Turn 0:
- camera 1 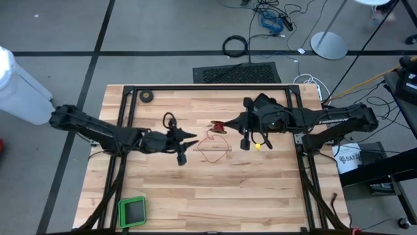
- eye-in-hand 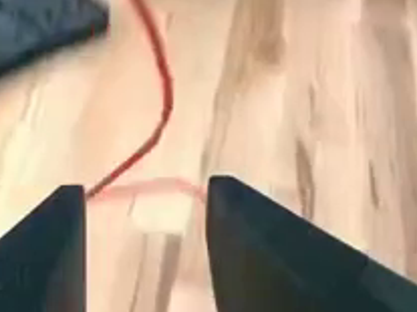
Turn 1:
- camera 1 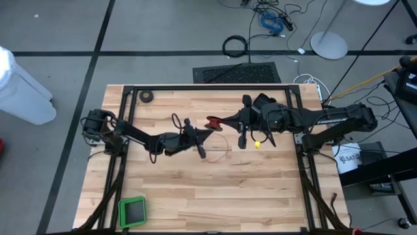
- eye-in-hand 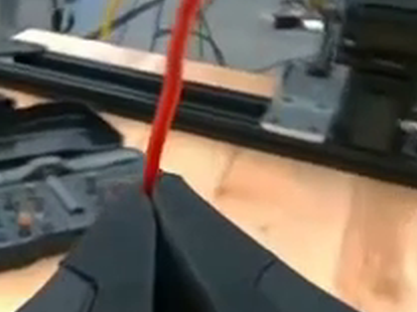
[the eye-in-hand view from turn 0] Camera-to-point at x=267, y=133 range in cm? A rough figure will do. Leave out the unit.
45
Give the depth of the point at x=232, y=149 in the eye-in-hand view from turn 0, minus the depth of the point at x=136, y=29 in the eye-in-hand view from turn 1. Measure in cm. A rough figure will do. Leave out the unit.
-270
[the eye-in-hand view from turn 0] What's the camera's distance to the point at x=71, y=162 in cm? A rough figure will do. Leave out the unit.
42
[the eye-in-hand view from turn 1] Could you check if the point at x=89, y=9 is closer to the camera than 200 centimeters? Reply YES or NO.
NO.
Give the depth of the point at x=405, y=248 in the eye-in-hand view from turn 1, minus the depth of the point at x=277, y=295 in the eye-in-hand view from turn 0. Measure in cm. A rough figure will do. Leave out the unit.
38
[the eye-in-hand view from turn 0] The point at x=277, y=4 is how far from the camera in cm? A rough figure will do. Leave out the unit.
55
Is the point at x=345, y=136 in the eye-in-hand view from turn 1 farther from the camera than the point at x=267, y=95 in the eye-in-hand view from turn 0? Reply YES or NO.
YES.
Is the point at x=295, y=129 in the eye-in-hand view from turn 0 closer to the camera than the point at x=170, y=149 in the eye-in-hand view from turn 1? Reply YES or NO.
YES.
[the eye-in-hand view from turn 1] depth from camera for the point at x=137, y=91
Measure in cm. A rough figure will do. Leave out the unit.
59
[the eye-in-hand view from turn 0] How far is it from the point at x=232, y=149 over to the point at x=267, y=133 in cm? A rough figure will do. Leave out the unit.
3
